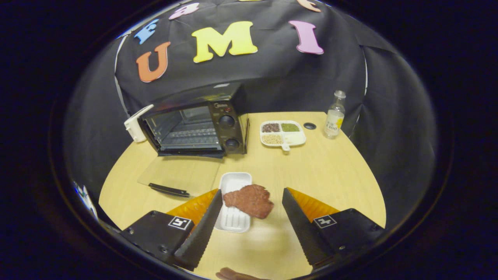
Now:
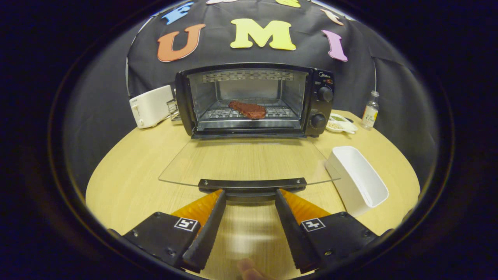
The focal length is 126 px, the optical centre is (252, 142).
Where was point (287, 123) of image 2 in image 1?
[213, 145]
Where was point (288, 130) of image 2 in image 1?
[214, 151]
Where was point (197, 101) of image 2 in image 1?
[156, 132]
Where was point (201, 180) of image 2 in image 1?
[151, 184]
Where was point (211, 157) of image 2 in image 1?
[167, 169]
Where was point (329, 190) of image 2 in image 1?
hidden
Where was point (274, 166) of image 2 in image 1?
[193, 178]
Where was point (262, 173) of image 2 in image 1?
[184, 182]
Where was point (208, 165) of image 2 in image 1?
[164, 174]
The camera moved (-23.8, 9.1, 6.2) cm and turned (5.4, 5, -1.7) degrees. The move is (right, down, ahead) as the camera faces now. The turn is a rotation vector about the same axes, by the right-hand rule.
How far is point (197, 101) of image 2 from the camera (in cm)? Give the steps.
Match in image 1: (156, 132)
Lens distortion: too large to triangulate
Depth by eye ≈ 26.1 cm
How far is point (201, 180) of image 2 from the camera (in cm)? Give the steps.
Match in image 1: (151, 184)
Lens distortion: too large to triangulate
Depth by eye ≈ 13.7 cm
